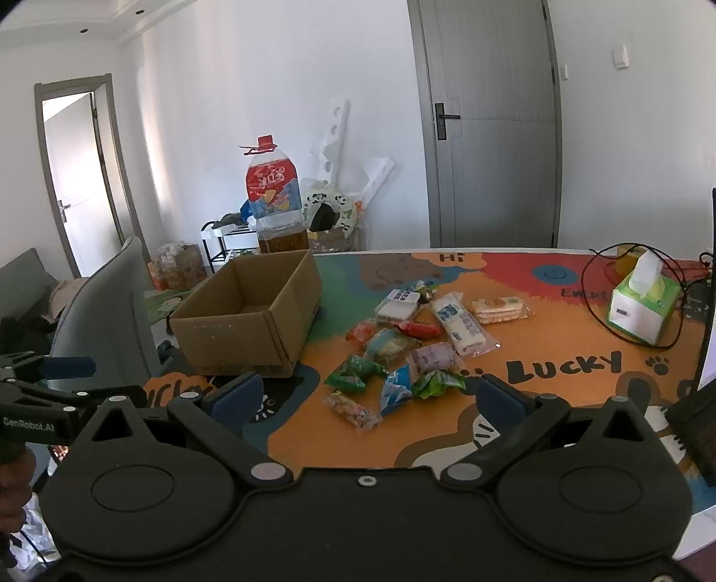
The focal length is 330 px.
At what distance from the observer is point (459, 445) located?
29.5cm

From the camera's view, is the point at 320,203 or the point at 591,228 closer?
the point at 591,228

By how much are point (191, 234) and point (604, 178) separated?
113.83 inches

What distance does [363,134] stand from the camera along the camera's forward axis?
6.178ft

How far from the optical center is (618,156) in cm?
101.3

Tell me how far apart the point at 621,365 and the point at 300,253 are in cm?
50.5

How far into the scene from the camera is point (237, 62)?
1.743 metres

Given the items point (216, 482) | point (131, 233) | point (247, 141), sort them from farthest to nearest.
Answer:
point (131, 233) → point (247, 141) → point (216, 482)

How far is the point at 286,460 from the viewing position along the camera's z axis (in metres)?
0.300

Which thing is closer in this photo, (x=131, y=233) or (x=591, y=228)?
(x=591, y=228)

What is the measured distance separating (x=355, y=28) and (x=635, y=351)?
2116 millimetres

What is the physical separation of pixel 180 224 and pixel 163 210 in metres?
0.234

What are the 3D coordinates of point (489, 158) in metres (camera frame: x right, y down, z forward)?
(0.735, -0.828, 1.807)

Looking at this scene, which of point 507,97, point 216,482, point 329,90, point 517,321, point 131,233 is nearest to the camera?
point 216,482

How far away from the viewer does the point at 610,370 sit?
0.336 meters

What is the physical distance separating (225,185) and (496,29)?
2126mm

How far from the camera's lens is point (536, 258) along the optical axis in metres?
0.636

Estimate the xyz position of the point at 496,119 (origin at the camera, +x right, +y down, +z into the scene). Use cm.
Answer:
(75.8, -104.1, 167.8)

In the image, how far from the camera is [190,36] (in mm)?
1649

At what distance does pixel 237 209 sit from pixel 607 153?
235.9cm

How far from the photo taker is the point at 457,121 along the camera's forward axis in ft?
5.705

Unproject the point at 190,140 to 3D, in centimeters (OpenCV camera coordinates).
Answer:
(-134.6, -117.8, 208.7)

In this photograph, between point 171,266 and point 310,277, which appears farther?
point 171,266
